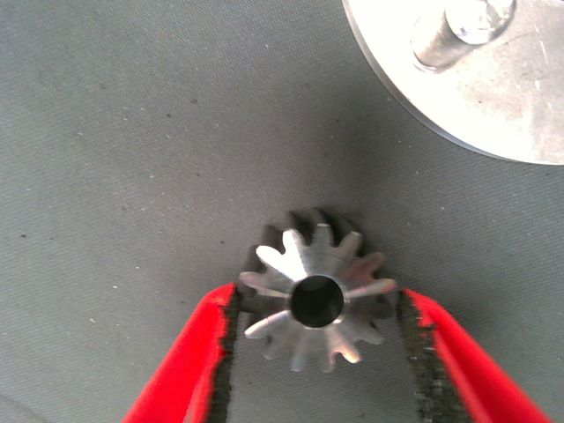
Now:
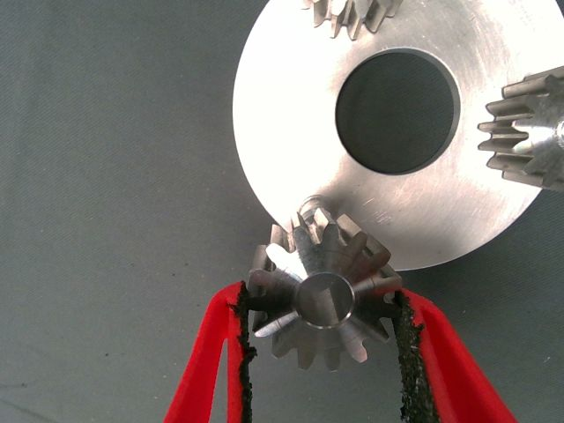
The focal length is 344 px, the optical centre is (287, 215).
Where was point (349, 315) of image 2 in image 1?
moved
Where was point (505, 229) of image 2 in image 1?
out of view
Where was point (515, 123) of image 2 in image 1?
out of view
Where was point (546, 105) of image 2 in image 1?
out of view
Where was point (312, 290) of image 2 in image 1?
moved
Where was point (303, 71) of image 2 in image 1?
out of view
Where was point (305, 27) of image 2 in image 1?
out of view
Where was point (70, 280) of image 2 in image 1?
out of view
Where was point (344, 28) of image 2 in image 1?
out of view
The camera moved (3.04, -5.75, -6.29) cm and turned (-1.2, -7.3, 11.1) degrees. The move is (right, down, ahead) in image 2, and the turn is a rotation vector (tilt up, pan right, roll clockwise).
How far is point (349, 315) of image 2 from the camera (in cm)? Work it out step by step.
In image 1: it moved, so can't triangulate
Depth ~ 8.9 cm
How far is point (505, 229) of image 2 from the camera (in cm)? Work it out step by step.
In image 1: out of view, so can't triangulate
Depth ~ 15.1 cm
